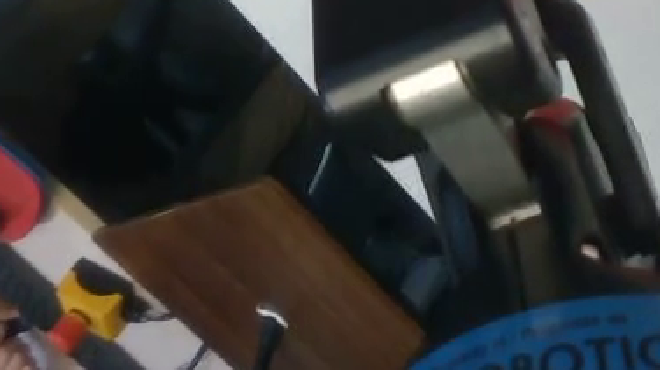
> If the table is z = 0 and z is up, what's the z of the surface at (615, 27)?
Its height is 0.0 cm.
